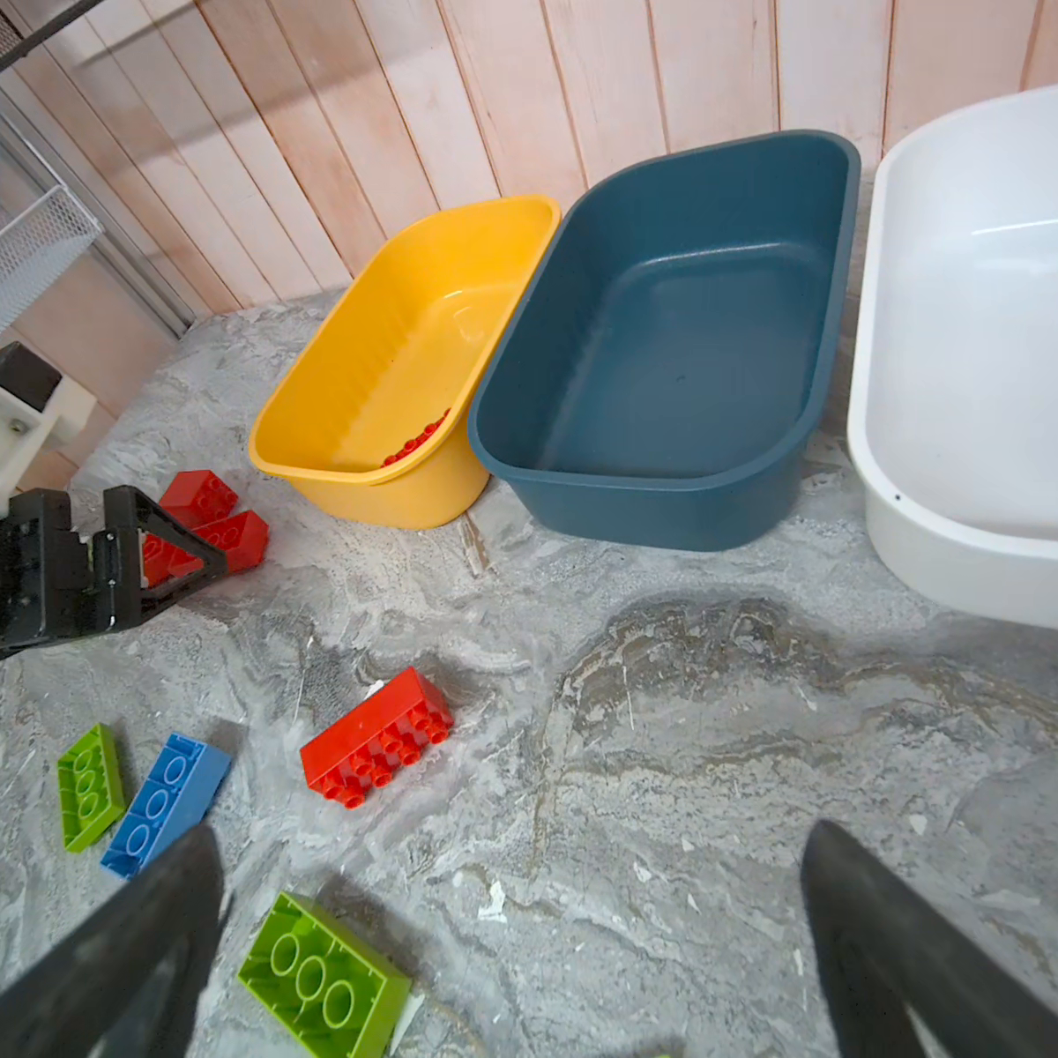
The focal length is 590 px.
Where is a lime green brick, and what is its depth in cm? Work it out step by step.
Location: (88, 773)
Endpoints: (86, 733), (96, 840)
Apparent size = √((96 − 86)² + (840 − 733)²) = 107 px
Physical size ≈ 6.9 cm
Distance = focal length × physical size ÷ apparent size = 590 × 6.9 ÷ 107 = 38.0 cm
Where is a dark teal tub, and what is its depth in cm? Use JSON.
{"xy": [652, 391], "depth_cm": 36.2}
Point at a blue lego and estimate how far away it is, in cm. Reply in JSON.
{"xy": [176, 795], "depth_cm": 32.0}
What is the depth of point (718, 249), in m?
0.405
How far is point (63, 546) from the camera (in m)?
0.289
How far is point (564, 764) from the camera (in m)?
0.263
